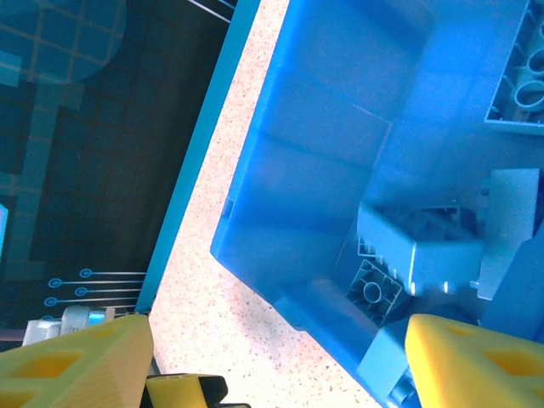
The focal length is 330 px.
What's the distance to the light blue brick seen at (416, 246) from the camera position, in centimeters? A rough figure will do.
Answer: 14
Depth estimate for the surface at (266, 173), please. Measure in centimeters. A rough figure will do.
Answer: 19
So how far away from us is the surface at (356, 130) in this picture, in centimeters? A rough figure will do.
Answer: 22
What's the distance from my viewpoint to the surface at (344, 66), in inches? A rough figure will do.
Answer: 8
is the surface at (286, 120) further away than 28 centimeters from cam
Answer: nope
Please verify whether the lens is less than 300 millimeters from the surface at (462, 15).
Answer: yep
